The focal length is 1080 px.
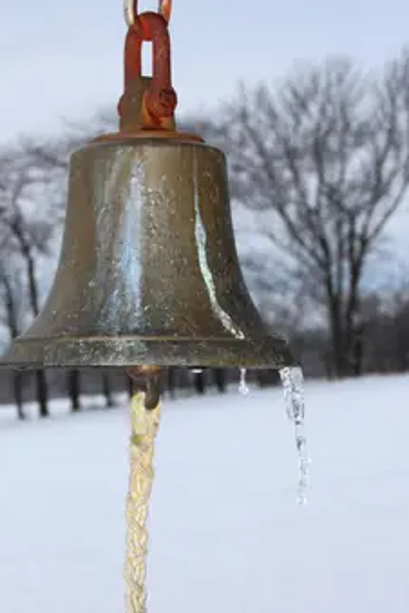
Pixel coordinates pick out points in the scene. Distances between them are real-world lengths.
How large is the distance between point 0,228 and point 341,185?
8.11m

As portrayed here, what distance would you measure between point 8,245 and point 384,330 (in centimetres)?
1261

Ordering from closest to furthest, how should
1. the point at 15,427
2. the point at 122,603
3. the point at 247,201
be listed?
the point at 122,603
the point at 15,427
the point at 247,201

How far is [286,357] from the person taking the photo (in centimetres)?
159

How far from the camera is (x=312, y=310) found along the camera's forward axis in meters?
26.7

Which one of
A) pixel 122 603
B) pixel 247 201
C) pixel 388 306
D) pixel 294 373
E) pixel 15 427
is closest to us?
pixel 294 373

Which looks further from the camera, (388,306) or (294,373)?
(388,306)

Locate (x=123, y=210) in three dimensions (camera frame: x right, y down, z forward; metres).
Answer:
(-0.12, -0.14, 1.60)

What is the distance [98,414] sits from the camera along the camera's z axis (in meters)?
21.8

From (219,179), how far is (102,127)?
20.6 m

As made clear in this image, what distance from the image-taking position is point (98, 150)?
160 cm

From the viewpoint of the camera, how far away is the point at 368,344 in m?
31.5

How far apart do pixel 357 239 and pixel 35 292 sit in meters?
8.64

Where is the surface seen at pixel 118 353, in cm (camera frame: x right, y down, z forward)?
(-12, 6, 146)

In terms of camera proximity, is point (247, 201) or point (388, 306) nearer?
point (247, 201)

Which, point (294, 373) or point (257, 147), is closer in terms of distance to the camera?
point (294, 373)

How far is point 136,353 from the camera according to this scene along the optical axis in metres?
1.45

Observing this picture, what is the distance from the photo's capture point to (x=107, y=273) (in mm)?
1583

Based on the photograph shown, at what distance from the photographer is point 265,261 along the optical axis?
2550 cm

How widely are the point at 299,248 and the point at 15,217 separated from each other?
712 cm

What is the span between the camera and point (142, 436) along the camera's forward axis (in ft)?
5.13

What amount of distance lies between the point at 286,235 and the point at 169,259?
24100 mm

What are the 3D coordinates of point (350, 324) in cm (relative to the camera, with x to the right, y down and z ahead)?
(340, 43, 2543)
